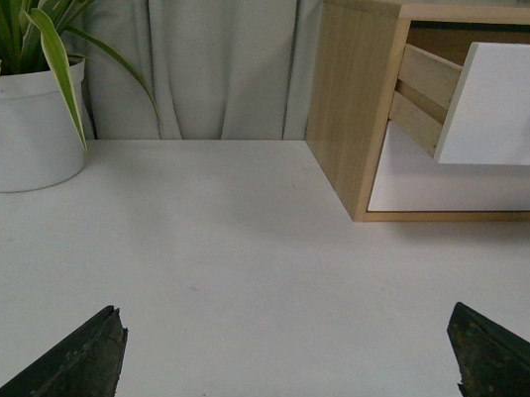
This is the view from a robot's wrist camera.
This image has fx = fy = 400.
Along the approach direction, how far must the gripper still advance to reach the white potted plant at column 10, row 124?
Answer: The white potted plant at column 10, row 124 is 34.4 cm ahead.
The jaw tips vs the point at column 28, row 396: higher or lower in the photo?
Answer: In the photo, the jaw tips appear higher than the point at column 28, row 396.
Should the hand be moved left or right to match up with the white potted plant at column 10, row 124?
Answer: Left for the white potted plant at column 10, row 124.
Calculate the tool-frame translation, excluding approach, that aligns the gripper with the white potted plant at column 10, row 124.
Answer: It's 25.6 cm left and 3.1 cm down.
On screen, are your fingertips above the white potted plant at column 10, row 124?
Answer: No.
